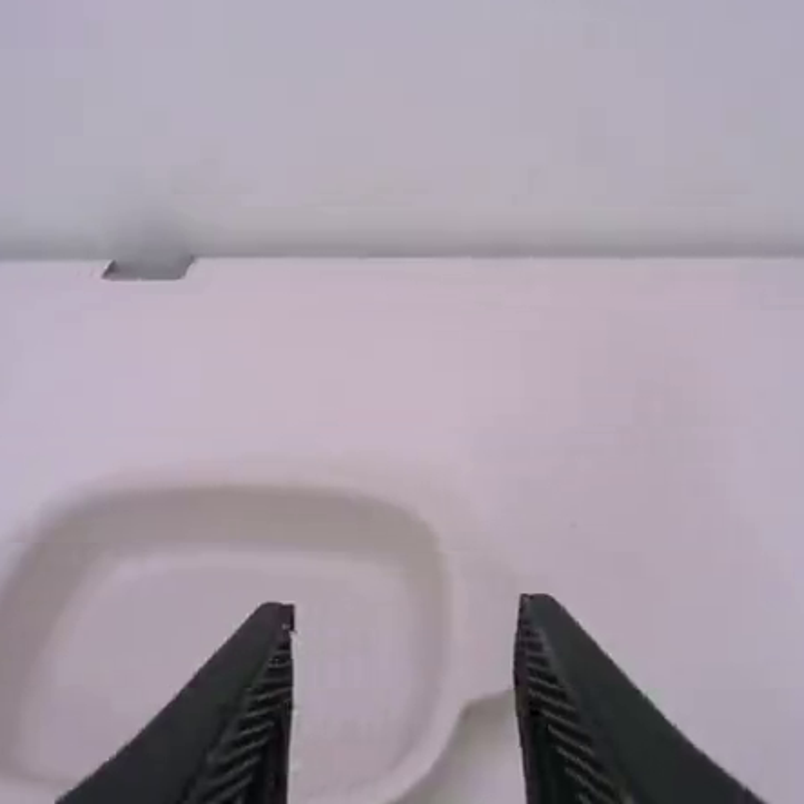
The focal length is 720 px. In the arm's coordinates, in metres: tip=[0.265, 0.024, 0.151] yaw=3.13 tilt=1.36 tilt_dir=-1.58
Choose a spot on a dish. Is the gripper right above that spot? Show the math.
Dish: pixel (187, 630)
Where the gripper would land: below the image
Error right in the image ≈ -0.102 m
Error up in the image ≈ 0.121 m
Image right, in the arm's axes = (cos(yaw), sin(yaw)) = (cos(3.13), sin(3.13)) = (-1.000, 0.012)
Image up, in the arm's axes = (-sin(yaw), cos(yaw)) = (-0.012, -1.000)
Move = error right · image right + error up · image up = -0.102 · (-1.000, 0.012) + 0.121 · (-0.012, -1.000) = (0.101, -0.122) m
Target = tip + move = (0.265, 0.024) + (0.101, -0.122) = (0.366, -0.098) m
Distance to move = √(0.101² + (-0.122)²) = 0.158 m
Lined up (within 0.02 m)? 0.158 ≥ 0.02, so no
